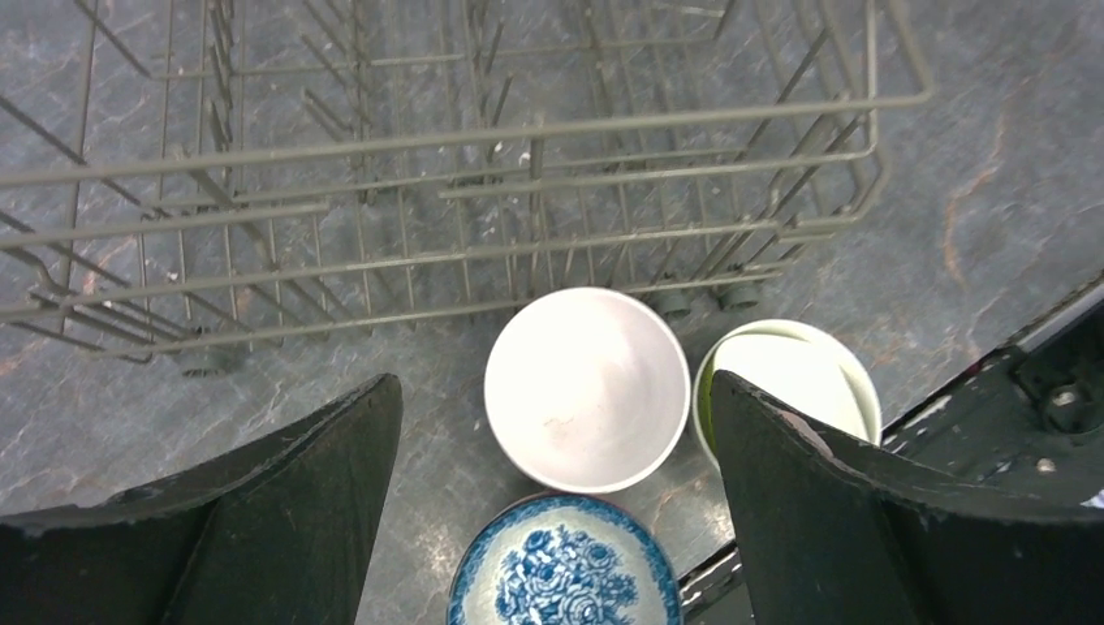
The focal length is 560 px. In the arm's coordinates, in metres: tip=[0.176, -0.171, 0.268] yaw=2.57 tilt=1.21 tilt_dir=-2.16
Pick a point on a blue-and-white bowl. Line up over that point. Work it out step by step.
Blue-and-white bowl: at (563, 576)
Spot straight below the gripper: (543, 447)
Error right in the image ≈ 0.012 m
Error up in the image ≈ -0.071 m
Image right, in the arm's axes = (cos(yaw), sin(yaw)) = (cos(2.57), sin(2.57)) = (-0.841, 0.541)
Image up, in the arm's axes = (-sin(yaw), cos(yaw)) = (-0.541, -0.841)
Move = error right × image right + error up × image up = 0.012 × (-0.841, 0.541) + (-0.071) × (-0.541, -0.841) = (0.028, 0.066) m
Goal = tip + move = (0.176, -0.171) + (0.028, 0.066) = (0.204, -0.105) m
Length of the move = √(0.028² + 0.066²) = 0.072 m
Lined up already (within 0.02 m)? 0.072 ≥ 0.02, so no
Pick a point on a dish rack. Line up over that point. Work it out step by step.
Dish rack: at (522, 130)
Spot straight below the gripper: (543, 447)
Error right in the image ≈ -0.009 m
Error up in the image ≈ 0.093 m
Image right, in the arm's axes = (cos(yaw), sin(yaw)) = (cos(2.57), sin(2.57)) = (-0.841, 0.541)
Image up, in the arm's axes = (-sin(yaw), cos(yaw)) = (-0.541, -0.841)
Move = error right × image right + error up × image up = -0.009 × (-0.841, 0.541) + 0.093 × (-0.541, -0.841) = (-0.043, -0.083) m
Goal = tip + move = (0.176, -0.171) + (-0.043, -0.083) = (0.133, -0.254) m
Length of the move = √((-0.043)² + (-0.083)²) = 0.093 m
Lined up already (within 0.02 m)? 0.093 ≥ 0.02, so no
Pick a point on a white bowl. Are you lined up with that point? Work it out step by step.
White bowl: at (586, 389)
Spot straight below the gripper: (543, 447)
Error right in the image ≈ 0.027 m
Error up in the image ≈ 0.036 m
Image right, in the arm's axes = (cos(yaw), sin(yaw)) = (cos(2.57), sin(2.57)) = (-0.841, 0.541)
Image up, in the arm's axes = (-sin(yaw), cos(yaw)) = (-0.541, -0.841)
Move = error right × image right + error up × image up = 0.027 × (-0.841, 0.541) + 0.036 × (-0.541, -0.841) = (-0.042, -0.016) m
Goal = tip + move = (0.176, -0.171) + (-0.042, -0.016) = (0.134, -0.187) m
Length of the move = √((-0.042)² + (-0.016)²) = 0.045 m
Lined up (within 0.02 m)? 0.045 ≥ 0.02, so no
